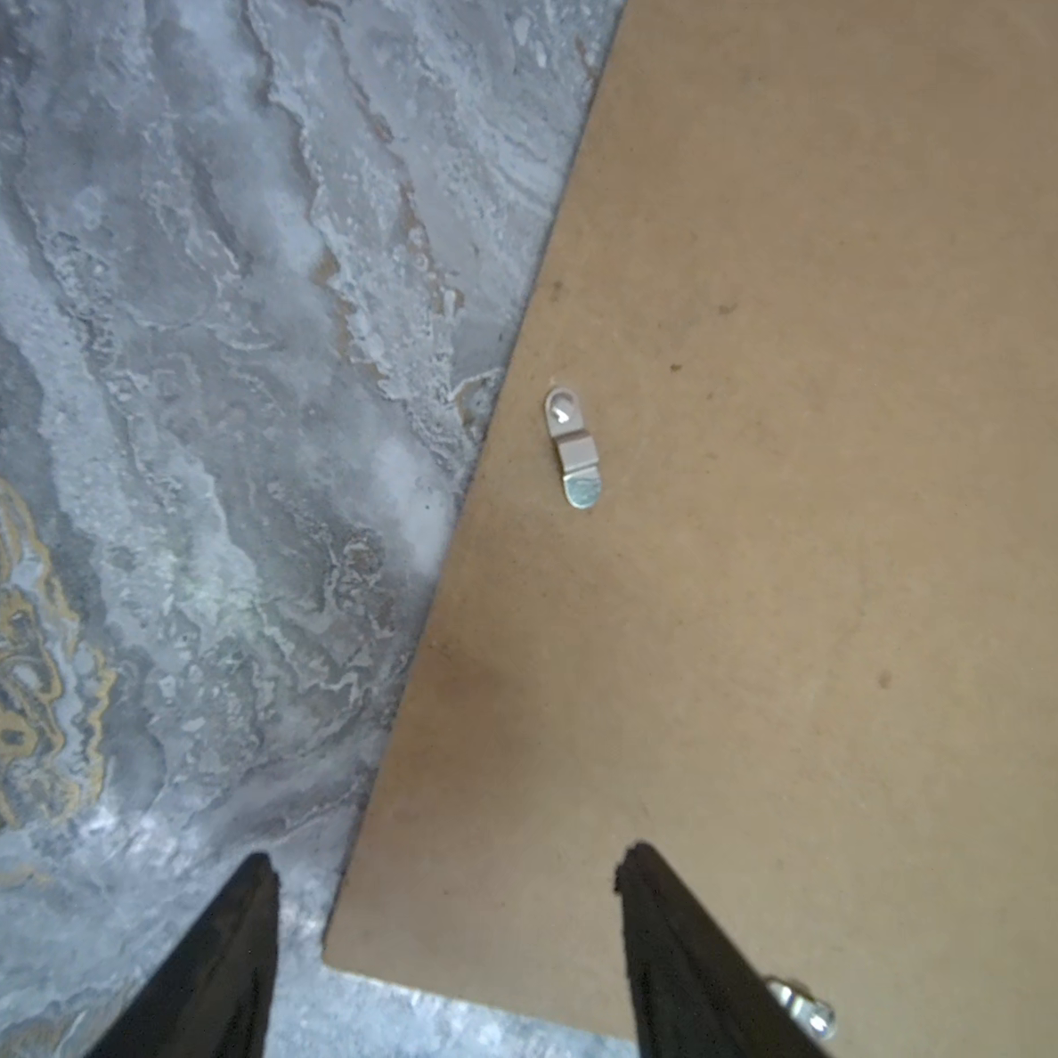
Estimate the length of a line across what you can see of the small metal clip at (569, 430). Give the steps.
Actual size ≈ 2.5 cm
Edges: (558, 386), (590, 506)
Apparent size = √((590 - 558)² + (506 - 386)²) = 124 px
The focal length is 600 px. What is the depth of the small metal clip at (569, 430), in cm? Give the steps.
Depth = focal length · actual size / apparent size = 600 · 2.5 / 124 = 12.1 cm
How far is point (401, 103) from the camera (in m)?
0.12
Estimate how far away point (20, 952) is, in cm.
11.0
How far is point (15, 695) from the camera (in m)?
0.11
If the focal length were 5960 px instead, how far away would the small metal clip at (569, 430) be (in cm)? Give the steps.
Depth = focal length · actual size / apparent size = 5960 · 2.5 / 124 = 120.2 cm
